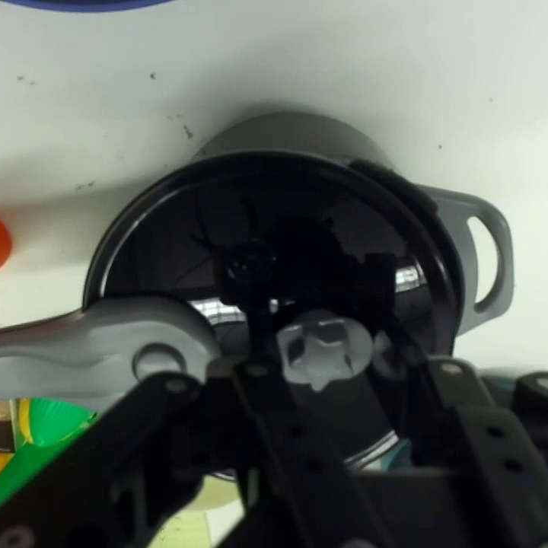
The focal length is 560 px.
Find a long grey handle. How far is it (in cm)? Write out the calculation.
Pixel: (52, 358)
Edges: (55, 317), (77, 405)
Span in the image = √((77 - 55)² + (405 - 317)²) = 91 px
Physical span ≈ 3.1 cm
Distance = focal length · physical span / span in the image = 560 · 3.1 / 91 = 19.1 cm
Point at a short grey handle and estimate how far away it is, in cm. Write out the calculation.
Pixel: (504, 259)
Edges: (459, 193), (492, 319)
Span in the image = √((492 - 459)² + (319 - 193)²) = 130 px
Physical span ≈ 4.7 cm
Distance = focal length · physical span / span in the image = 560 · 4.7 / 130 = 20.2 cm
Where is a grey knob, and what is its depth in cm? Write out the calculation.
Pixel: (324, 352)
Edges: (310, 313), (337, 380)
Span in the image = √((337 - 310)² + (380 - 313)²) = 72 px
Physical span ≈ 2.2 cm
Distance = focal length · physical span / span in the image = 560 · 2.2 / 72 = 17.1 cm
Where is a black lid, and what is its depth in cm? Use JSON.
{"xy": [272, 213], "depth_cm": 18.0}
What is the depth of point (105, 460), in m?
0.096
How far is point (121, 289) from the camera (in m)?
0.187
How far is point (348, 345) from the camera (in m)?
0.159
